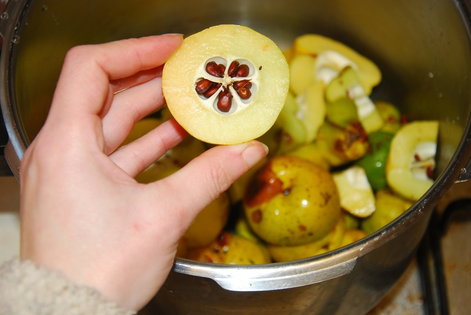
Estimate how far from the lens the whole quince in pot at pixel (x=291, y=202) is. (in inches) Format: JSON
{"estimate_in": 16.7}
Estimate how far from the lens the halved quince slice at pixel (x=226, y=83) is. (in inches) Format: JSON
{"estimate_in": 14.6}
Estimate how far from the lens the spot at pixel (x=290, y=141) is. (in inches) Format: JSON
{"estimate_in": 19.2}
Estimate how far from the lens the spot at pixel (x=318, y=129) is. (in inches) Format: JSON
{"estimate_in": 19.8}
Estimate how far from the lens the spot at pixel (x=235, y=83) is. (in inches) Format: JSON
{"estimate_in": 14.8}
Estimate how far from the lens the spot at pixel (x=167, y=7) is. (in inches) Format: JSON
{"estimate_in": 20.1}
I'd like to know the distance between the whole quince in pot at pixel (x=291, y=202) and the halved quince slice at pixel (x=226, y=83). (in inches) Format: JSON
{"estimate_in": 4.0}
